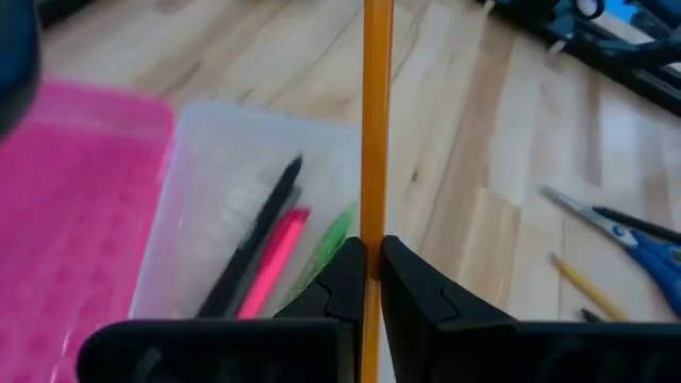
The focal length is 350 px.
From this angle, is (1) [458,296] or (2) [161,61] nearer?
(1) [458,296]

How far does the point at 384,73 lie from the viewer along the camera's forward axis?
0.089 meters

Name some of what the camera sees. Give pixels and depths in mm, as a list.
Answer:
- orange pencil [375,128]: 93 mm

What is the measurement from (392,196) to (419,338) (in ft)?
0.701

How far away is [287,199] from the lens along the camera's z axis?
239 millimetres

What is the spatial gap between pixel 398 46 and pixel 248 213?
252 millimetres

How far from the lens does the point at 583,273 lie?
0.295 m

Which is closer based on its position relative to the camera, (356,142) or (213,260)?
(213,260)

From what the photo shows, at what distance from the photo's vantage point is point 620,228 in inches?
12.80

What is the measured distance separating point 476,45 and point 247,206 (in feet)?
1.129

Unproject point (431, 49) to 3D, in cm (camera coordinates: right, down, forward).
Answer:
(9.9, -16.2, 38.3)

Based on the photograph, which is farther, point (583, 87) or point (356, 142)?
point (583, 87)

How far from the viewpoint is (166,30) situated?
0.287 meters

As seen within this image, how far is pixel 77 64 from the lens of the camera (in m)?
0.249

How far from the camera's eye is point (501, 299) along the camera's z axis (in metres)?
0.261

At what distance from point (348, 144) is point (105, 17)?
0.221m

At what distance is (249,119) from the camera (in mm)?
268

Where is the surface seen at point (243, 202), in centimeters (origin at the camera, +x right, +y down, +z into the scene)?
(-6.7, 0.5, 23.2)
